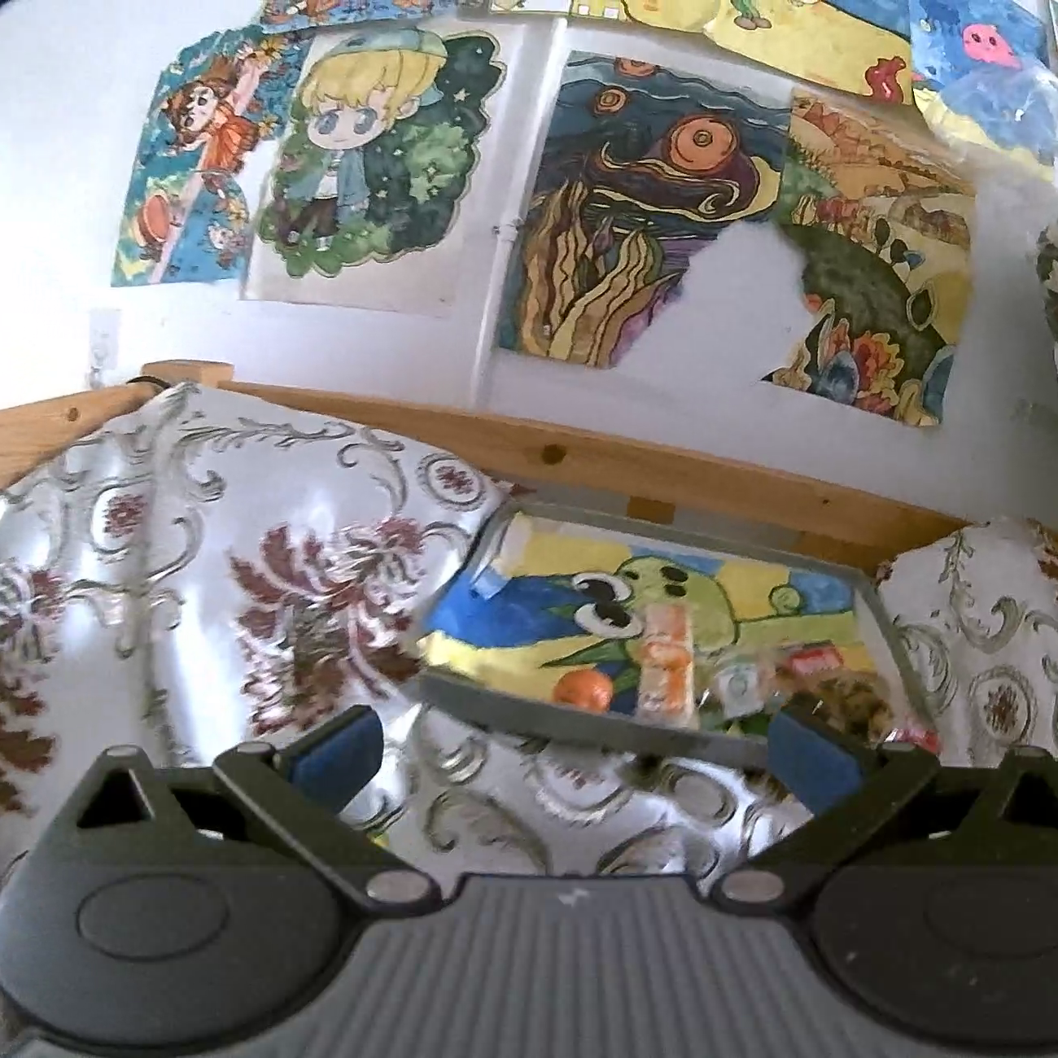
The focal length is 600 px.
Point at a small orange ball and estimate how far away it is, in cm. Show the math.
Location: (584, 688)
Opposite edges: (558, 681), (612, 695)
Span in pixels = √((612 - 558)² + (695 - 681)²) = 56 px
Actual span ≈ 3.4 cm
Distance = focal length × actual span / span in pixels = 600 × 3.4 / 56 = 36.4 cm
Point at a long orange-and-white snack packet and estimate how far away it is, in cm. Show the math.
Location: (663, 664)
Opposite edges: (640, 665), (694, 665)
Span in pixels = 694 - 640 = 54 px
Actual span ≈ 3.6 cm
Distance = focal length × actual span / span in pixels = 600 × 3.6 / 54 = 40.0 cm
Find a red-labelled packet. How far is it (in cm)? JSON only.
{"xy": [815, 664], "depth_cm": 43.3}
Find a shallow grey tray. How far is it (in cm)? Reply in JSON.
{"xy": [489, 710], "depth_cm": 34.8}
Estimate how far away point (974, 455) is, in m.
0.63
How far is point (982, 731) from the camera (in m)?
0.39
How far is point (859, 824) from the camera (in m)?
0.07
